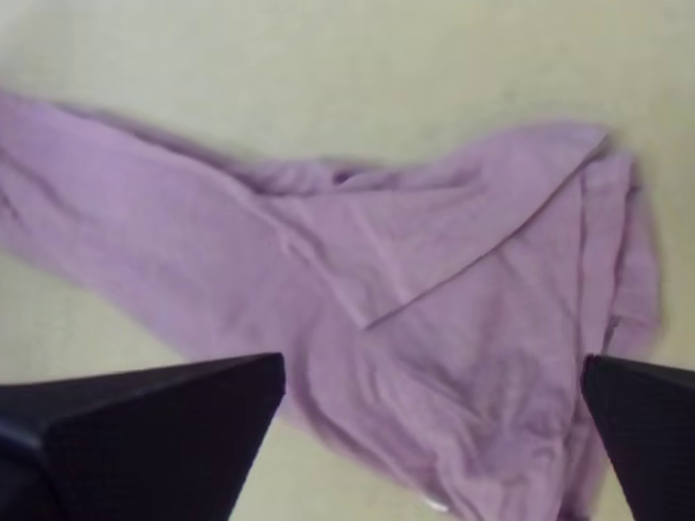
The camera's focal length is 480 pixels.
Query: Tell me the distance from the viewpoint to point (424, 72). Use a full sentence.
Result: Point (424, 72) has a depth from the camera of 25.5 cm.
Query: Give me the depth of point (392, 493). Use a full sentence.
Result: From the viewpoint of this photo, point (392, 493) is 24.1 cm away.
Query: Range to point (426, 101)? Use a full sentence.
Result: Seen from the camera, point (426, 101) lies at a depth of 25.3 cm.
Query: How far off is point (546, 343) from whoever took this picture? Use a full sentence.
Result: The estimated depth of point (546, 343) from the camera is 22.6 cm.
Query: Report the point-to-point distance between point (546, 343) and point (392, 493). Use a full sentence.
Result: The distance separating point (546, 343) and point (392, 493) is roughly 11.7 cm.
